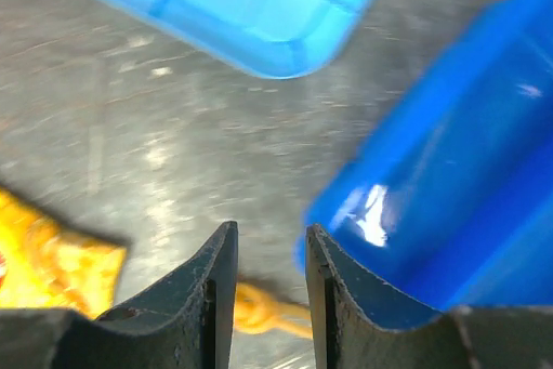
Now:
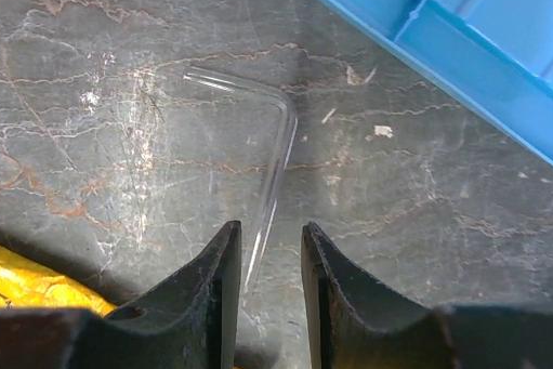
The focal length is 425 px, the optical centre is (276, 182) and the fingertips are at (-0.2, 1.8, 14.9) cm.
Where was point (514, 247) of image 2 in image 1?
[263, 139]
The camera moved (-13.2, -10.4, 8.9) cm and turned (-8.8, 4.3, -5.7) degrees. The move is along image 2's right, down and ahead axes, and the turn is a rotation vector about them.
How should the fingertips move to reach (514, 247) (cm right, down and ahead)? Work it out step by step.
In image 1: (263, 139)
Lens distortion: small
With the camera's turn undone = (263, 139) rotated by (8.8, -4.3, 5.7) degrees = (238, 68)
Disparity in x = 238 − 514 = -276 px
Pixels from centre = 238 − 276 = -38 px
Depth = (focal length × move right − pixels from centre × move ahead) / disparity = (425 × (-13.2) − (-38) × 8.9) / (-276) = (-5610 − (-338.2)) / (-276) = -5271.8 / (-276) = 19.1 cm
Right of the camera = (x − centre x) × depth / focal length = (514 − 276) × 19.1 / 425 = 10.7 cm
Down from the camera = (y − centre y) × depth / focal length = (247 − 182) × 19.1 / 425 = 2.9 cm
From the fingertips = (right, down, depth) − fingertips = (10.7, 2.9, 19.1) − (-0.2, 1.8, 14.9) = (10.9, 1.1, 4.2) cm
Between the fingers? no
